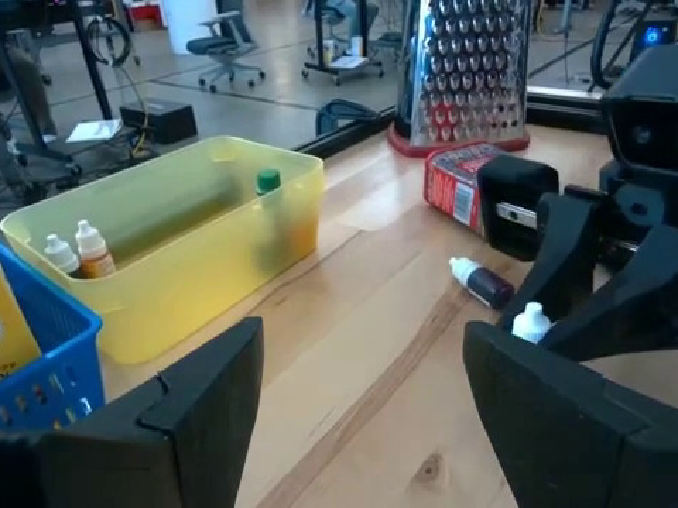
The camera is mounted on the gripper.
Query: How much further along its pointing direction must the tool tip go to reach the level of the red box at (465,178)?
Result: 24.9 cm.
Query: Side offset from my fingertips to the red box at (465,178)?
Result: Right 9.6 cm.
